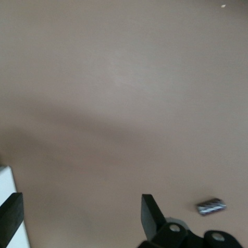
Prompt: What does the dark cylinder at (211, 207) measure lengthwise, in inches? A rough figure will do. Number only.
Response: 3

